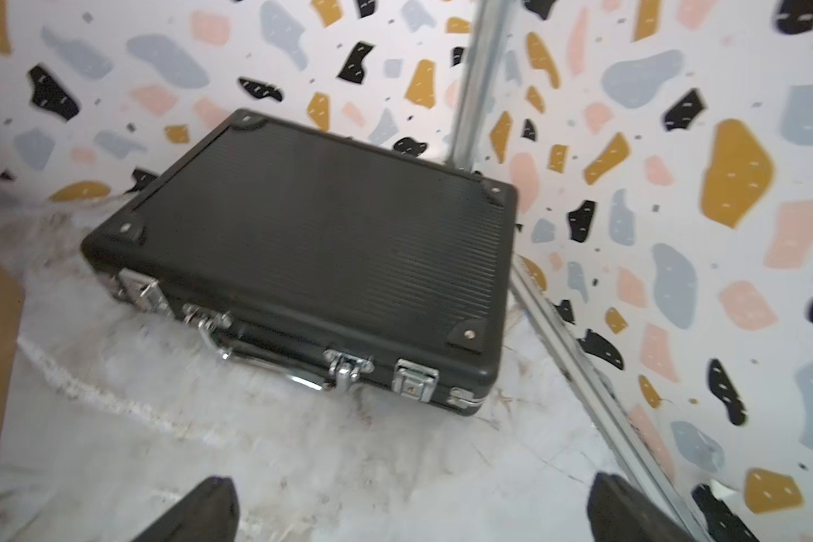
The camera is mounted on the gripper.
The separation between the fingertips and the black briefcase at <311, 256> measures 20.1cm.
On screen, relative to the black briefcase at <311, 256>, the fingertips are lower.
